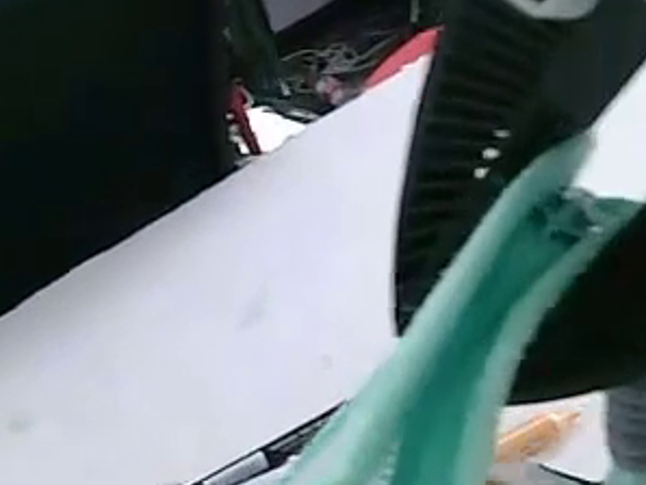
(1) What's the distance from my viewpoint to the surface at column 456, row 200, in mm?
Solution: Roughly 164 millimetres from the viewpoint.
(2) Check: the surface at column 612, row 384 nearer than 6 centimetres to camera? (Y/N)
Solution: N
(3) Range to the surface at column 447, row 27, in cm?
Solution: About 15.6 centimetres.
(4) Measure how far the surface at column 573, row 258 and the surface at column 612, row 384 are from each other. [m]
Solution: Just about 0.019 metres.
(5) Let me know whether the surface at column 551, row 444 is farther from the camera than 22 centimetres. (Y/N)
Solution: Y
